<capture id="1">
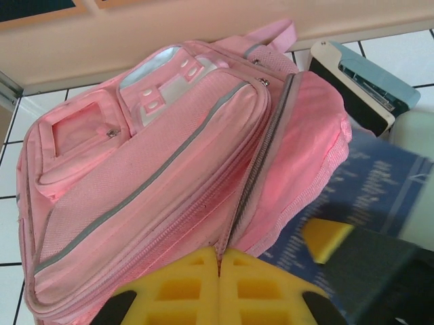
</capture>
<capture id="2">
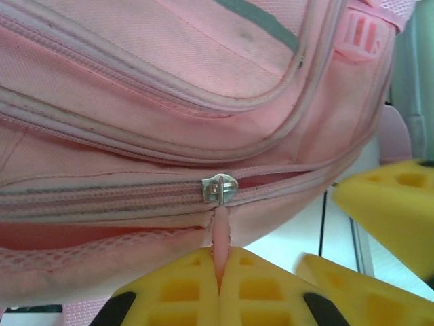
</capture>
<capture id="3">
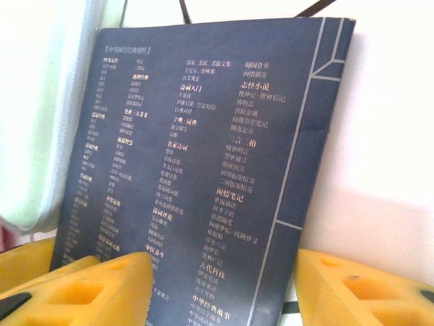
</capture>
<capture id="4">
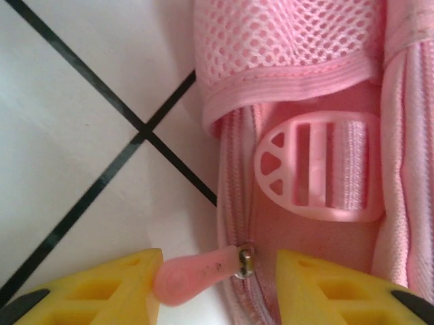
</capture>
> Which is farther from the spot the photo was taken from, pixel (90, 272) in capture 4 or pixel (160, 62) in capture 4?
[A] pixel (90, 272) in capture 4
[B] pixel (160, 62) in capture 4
B
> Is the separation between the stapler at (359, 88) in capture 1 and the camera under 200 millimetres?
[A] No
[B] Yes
A
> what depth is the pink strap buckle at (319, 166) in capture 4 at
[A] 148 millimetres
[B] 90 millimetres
B
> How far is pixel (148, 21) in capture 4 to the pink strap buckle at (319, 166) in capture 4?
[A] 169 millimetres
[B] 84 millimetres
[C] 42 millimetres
B
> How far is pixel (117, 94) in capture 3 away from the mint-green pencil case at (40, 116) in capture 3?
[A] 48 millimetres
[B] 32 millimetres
A
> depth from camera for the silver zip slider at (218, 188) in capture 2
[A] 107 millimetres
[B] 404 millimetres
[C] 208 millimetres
A
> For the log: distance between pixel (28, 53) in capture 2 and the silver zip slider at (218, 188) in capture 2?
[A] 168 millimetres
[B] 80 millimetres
B
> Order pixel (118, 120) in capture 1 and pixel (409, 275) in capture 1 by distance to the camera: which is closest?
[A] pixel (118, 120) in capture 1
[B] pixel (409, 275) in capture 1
B
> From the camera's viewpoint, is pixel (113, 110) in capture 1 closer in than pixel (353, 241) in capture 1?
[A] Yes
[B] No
B
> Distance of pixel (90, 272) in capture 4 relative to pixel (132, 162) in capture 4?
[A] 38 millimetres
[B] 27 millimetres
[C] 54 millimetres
A
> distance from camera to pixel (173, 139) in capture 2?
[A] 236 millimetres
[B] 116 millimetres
B
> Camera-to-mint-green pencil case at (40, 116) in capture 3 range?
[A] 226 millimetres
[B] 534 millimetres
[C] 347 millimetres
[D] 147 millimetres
D
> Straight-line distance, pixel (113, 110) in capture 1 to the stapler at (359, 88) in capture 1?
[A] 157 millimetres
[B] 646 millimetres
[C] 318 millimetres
C
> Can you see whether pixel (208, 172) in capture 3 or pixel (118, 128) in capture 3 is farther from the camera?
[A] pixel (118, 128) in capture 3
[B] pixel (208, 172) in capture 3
A
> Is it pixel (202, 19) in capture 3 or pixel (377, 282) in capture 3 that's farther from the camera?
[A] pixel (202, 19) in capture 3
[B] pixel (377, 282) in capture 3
A
